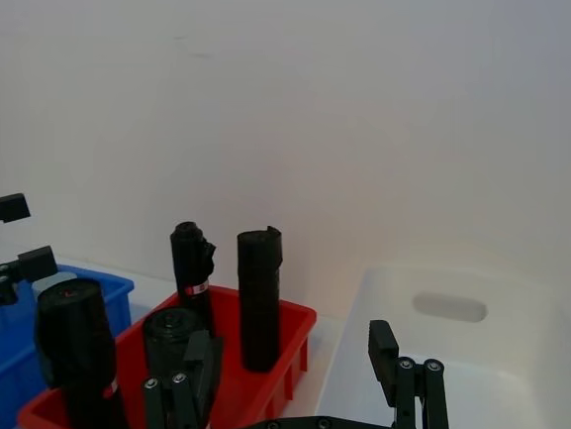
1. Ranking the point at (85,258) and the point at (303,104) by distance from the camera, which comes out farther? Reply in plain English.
The point at (85,258) is deeper.
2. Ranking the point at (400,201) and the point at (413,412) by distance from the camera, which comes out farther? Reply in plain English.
The point at (400,201) is deeper.
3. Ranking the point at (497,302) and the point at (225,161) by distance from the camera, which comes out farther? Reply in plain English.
The point at (225,161) is deeper.
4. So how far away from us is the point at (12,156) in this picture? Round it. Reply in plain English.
The point at (12,156) sits about 0.71 meters away.
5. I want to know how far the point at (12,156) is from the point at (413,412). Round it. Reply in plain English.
Approximately 0.82 meters.
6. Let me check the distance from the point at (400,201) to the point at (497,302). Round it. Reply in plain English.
I'd say 0.15 meters.
